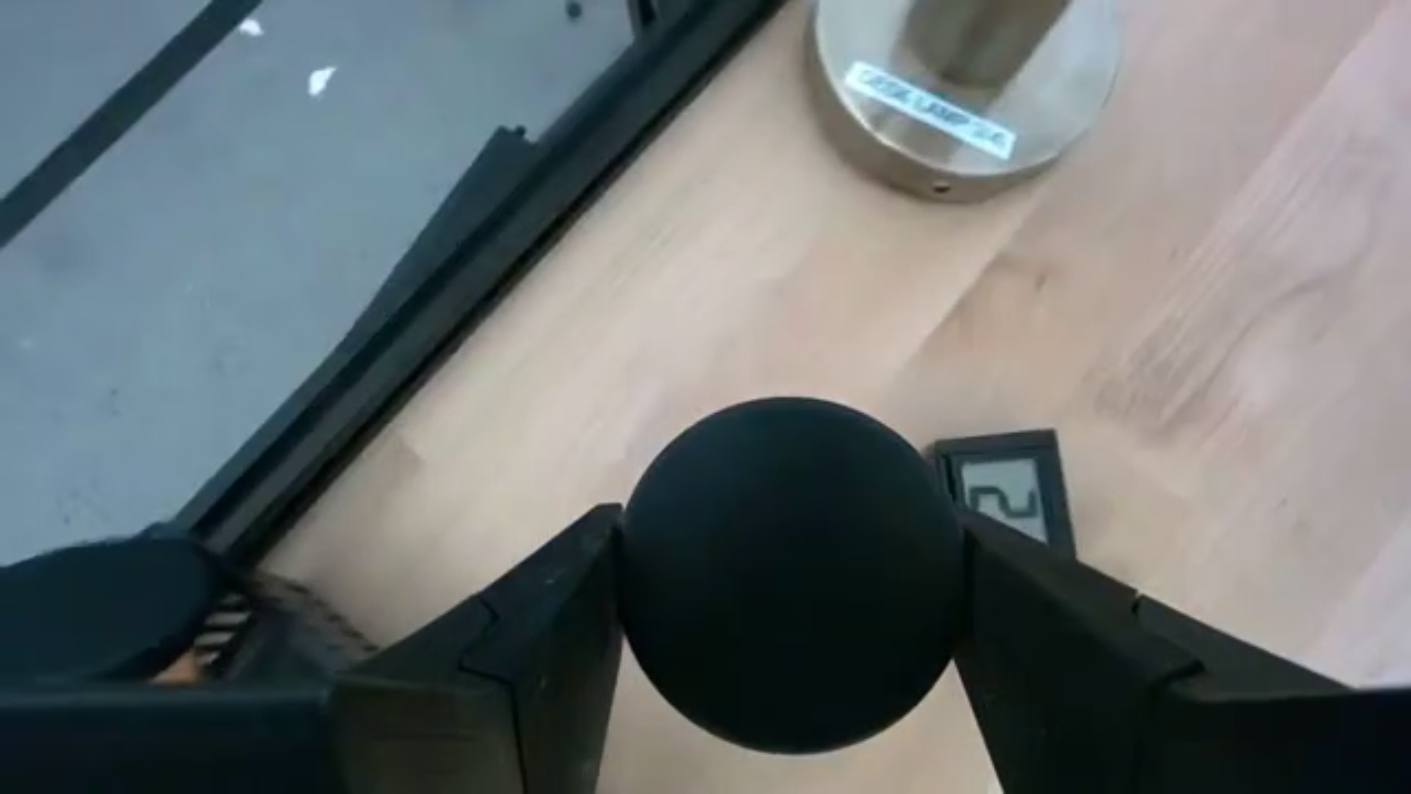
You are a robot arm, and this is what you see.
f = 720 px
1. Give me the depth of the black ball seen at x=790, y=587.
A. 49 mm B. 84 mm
B
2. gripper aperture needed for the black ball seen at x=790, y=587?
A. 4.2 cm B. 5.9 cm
A
